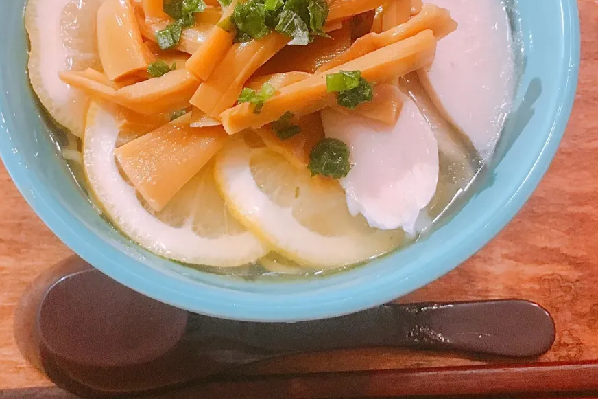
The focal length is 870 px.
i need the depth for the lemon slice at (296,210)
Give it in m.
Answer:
0.247
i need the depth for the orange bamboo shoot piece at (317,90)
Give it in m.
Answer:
0.230
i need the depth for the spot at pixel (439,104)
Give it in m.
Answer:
0.262
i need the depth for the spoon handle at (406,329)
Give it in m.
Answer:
0.269
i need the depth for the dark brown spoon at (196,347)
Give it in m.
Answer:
0.268
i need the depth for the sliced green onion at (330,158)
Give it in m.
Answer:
0.245
